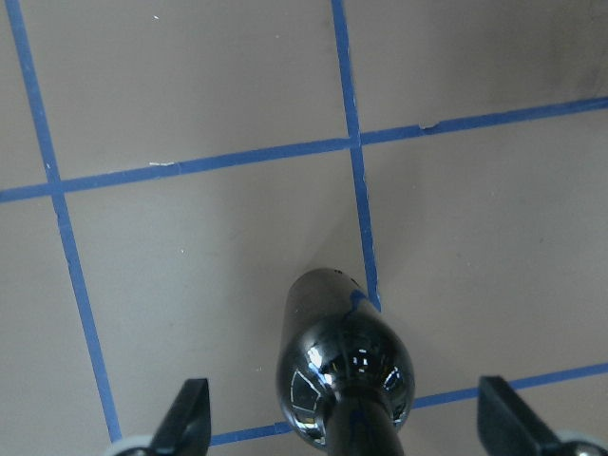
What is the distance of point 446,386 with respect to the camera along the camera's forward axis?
0.399 metres

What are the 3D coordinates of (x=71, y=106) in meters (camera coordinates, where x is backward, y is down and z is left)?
(-0.339, -0.093, 0.183)

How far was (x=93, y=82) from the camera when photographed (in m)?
0.338

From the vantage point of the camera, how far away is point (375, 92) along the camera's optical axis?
354 millimetres

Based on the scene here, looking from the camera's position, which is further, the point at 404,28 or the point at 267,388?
the point at 267,388

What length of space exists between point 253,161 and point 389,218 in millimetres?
123

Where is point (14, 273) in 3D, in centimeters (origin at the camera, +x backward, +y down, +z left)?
(-35.6, 3.7, 23.9)

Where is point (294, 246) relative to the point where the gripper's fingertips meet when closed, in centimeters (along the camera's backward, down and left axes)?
(-20.9, -4.2, 2.3)

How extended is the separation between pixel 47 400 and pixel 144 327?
0.350ft

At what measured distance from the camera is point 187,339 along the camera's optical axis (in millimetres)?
375

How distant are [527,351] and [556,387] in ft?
0.155

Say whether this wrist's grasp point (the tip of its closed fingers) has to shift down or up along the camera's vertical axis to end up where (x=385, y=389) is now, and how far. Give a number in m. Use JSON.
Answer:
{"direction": "down", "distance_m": 0.020}

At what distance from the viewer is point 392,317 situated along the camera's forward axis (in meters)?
0.385

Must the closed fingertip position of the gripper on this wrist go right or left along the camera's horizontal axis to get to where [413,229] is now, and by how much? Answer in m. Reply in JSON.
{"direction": "right", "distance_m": 0.078}

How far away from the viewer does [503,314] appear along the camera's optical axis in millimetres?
392

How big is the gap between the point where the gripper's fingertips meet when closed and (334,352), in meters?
0.059

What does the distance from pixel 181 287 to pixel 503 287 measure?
279 millimetres

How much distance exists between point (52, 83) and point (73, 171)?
0.068 metres

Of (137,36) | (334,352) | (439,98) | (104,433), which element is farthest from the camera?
(104,433)

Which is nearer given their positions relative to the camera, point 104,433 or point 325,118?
point 325,118

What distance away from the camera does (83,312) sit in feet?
1.197

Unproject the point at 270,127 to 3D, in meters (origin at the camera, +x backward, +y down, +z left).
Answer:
(-0.352, -0.080, 0.030)

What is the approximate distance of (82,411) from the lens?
37.8 cm

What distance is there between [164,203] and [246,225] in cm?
6.8

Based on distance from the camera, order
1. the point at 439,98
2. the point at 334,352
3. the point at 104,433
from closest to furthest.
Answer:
the point at 334,352 < the point at 439,98 < the point at 104,433

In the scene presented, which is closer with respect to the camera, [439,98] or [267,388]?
[439,98]

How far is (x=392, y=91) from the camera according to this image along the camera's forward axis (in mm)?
355
